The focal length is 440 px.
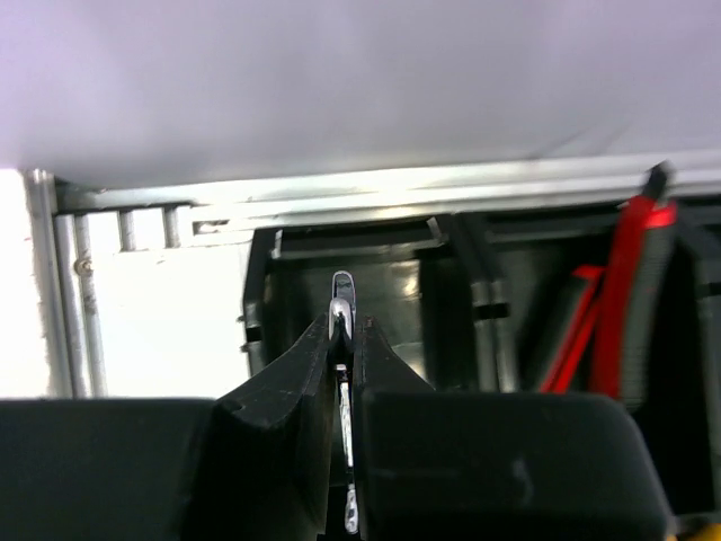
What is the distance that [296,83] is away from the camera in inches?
6.65

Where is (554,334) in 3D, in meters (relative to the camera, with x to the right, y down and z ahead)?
(0.118, 0.036, 0.270)

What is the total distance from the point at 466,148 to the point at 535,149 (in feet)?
0.161

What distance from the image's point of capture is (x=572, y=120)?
0.237 meters

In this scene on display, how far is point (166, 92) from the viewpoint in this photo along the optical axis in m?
0.168

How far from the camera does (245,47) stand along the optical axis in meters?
0.140

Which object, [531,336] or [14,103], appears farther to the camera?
[531,336]

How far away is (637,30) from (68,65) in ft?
0.622

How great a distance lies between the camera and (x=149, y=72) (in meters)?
0.151

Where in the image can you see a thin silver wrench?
[341,317]

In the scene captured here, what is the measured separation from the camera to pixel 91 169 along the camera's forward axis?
0.263m

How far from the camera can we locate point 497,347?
21.7cm

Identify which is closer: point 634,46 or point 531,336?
point 634,46

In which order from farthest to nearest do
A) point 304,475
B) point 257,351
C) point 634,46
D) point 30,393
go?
point 30,393 → point 257,351 → point 634,46 → point 304,475

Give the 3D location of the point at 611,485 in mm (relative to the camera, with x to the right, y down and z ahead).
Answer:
(17, 15, 30)

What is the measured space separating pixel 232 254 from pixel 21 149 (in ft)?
0.394

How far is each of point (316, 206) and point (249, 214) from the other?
0.046 meters

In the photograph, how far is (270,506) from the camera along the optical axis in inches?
2.45
